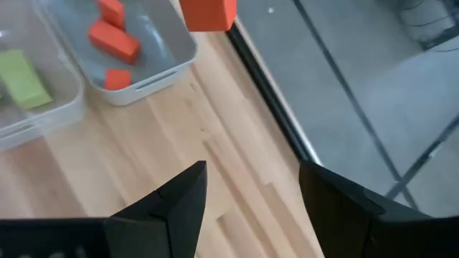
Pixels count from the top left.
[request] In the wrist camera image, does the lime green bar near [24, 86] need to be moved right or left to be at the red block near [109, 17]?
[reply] right
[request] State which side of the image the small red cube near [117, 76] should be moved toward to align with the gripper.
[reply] right
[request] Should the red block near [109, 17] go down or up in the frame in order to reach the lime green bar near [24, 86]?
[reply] down
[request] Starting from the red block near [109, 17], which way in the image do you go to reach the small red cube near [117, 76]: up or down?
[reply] down
